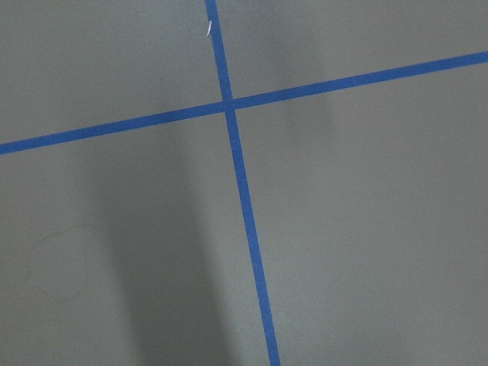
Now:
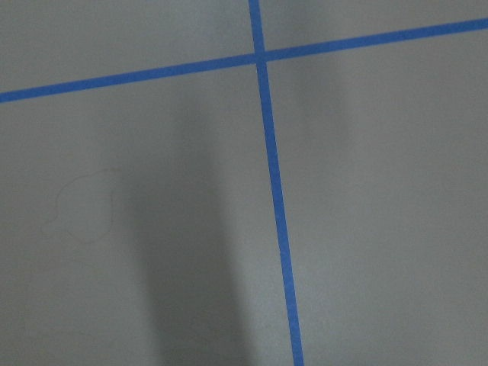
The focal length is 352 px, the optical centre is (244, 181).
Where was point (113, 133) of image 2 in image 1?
[84, 188]
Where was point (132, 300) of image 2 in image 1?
[112, 356]
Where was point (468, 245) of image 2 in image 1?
[444, 281]
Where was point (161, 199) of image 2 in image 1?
[136, 252]
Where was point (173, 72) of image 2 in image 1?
[141, 123]
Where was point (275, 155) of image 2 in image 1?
[249, 203]
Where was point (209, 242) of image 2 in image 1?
[187, 293]
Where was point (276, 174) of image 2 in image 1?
[251, 222]
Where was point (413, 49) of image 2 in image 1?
[380, 91]
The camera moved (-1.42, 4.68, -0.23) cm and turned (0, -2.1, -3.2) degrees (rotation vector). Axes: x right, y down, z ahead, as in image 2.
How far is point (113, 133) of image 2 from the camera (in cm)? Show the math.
Same point in image 1: (84, 188)
Lens distortion: small
Corrected for the turn = (84, 188) rotated by (0, 2.1, 3.2) degrees = (99, 179)
Parallax in y = 179 - 133 = 46 px
Pixels from centre = 179 - 181 = -2 px
Depth = (focal length · move down - pixels from centre · move ahead) / parallax = (352 · 4.68 - (-2) · (-0.23)) / 46 = (1647.36 - 0.46) / 46 = 1646.9 / 46 = 35.8 cm
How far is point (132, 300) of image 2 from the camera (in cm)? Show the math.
Same point in image 1: (112, 356)
Lens distortion: small
Corrected for the turn = (112, 356) rotated by (0, 2.1, 3.2) degrees = (117, 346)
Parallax in y = 346 - 300 = 46 px
Pixels from centre = 346 - 181 = 165 px
Depth = (focal length · move down - pixels from centre · move ahead) / parallax = (352 · 4.68 - 165 · (-0.23)) / 46 = (1647.36 - (-37.95)) / 46 = 1685.31 / 46 = 36.6 cm
